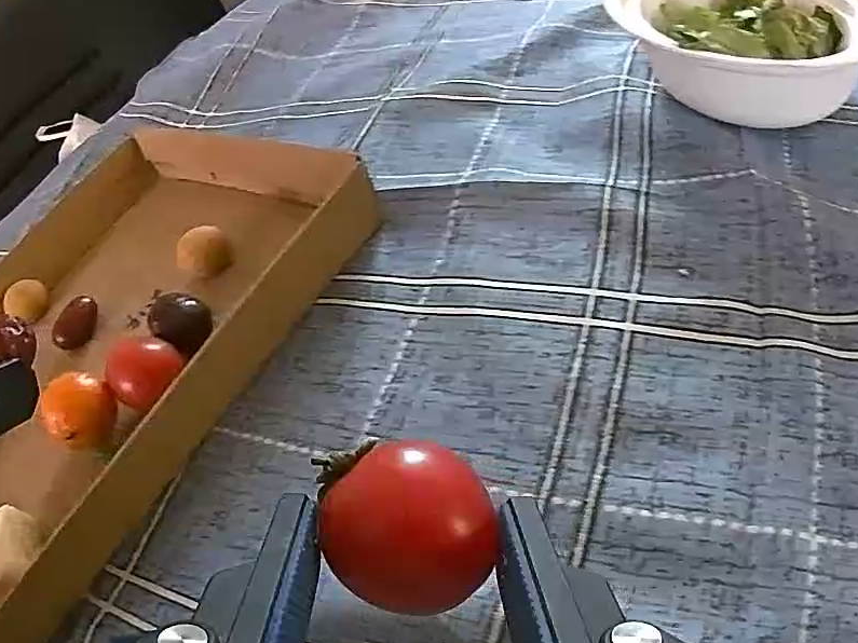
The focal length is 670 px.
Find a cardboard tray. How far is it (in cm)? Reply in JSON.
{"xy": [94, 246], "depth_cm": 38.7}
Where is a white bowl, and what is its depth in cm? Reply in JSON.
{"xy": [730, 90], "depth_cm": 25.6}
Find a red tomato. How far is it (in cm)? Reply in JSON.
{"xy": [406, 518], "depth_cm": 10.9}
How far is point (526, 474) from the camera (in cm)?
20.9
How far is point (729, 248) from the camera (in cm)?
23.7
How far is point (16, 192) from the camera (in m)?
1.01
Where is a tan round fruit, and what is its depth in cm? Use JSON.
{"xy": [202, 250], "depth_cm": 30.9}
